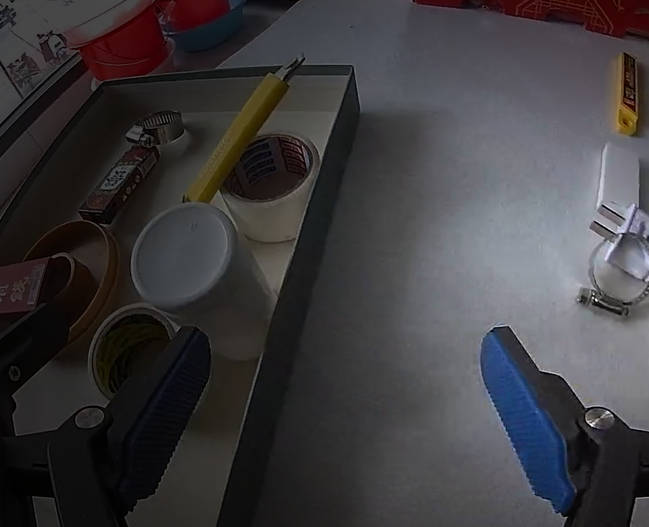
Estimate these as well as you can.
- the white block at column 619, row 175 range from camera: 189 mm
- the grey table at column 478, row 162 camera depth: 224 mm
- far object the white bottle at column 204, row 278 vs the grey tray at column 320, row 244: the grey tray
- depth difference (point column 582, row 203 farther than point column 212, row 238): 66 mm
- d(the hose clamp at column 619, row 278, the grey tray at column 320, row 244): 152 mm
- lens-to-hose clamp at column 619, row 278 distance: 173 mm
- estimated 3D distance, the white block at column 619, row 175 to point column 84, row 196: 337 mm
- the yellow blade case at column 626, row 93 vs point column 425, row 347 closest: point column 425, row 347
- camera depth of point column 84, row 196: 258 mm
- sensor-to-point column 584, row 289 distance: 168 mm
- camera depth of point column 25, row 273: 193 mm
